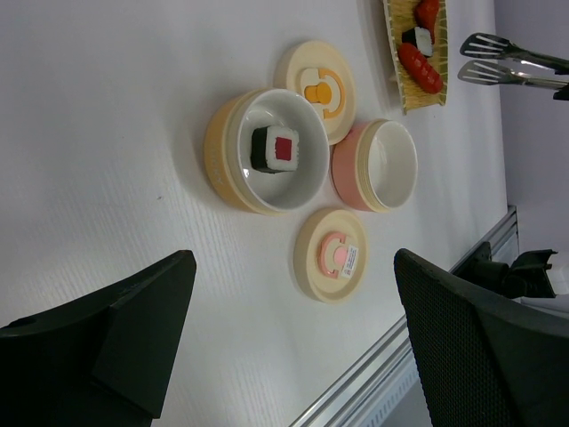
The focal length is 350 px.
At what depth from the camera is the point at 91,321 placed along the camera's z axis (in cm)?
7.7

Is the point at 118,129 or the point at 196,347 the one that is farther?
the point at 196,347

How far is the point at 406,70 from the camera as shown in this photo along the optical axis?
494 mm

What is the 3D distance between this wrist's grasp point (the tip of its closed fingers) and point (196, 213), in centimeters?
18.3

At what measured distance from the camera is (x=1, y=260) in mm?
221

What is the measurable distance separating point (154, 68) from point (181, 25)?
4.9 cm

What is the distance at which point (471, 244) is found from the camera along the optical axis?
28.99 inches

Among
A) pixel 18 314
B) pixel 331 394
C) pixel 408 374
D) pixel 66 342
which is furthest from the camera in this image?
pixel 408 374

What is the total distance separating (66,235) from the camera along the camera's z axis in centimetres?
24.5

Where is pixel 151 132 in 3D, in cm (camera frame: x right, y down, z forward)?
(-11.2, -6.6, 28.1)

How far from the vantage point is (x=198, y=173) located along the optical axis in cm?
31.0

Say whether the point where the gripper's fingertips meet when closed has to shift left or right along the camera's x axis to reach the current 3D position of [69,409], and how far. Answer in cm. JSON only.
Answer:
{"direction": "left", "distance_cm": 4.7}

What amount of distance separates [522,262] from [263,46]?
596 millimetres

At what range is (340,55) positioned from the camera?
403 mm

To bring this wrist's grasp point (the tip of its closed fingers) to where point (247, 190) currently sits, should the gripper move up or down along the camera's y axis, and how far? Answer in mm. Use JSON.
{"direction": "up", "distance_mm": 38}

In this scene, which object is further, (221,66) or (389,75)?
(389,75)

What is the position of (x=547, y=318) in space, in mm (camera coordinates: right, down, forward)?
(59, 24, 78)

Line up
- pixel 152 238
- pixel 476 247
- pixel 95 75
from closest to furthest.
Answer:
pixel 95 75
pixel 152 238
pixel 476 247

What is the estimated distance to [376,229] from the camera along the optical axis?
498 millimetres

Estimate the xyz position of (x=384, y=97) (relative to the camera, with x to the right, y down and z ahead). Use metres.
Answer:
(0.136, -0.167, 0.495)

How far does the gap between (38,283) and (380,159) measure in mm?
400

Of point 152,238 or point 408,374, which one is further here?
point 408,374

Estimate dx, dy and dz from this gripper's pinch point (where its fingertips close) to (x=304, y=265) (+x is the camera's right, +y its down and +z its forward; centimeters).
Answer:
(1.6, 3.8, 23.8)

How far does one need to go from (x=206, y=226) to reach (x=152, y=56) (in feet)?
0.49

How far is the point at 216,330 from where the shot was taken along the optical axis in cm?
33.1

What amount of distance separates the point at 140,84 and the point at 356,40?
297 millimetres

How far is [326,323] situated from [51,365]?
40.0 centimetres
